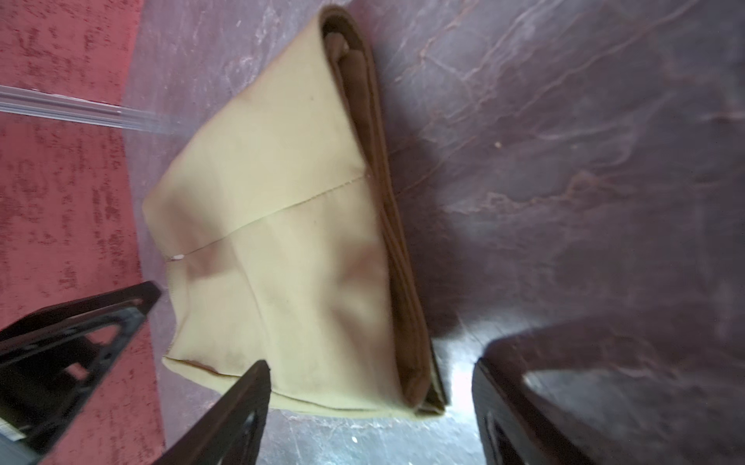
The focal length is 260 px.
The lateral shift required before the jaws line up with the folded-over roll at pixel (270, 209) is 2.1 inches to the left.
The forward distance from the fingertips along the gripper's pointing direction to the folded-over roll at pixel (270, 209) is 2.6 inches.
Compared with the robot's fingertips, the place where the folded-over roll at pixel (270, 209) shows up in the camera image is higher.
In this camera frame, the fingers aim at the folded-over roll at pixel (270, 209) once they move up.
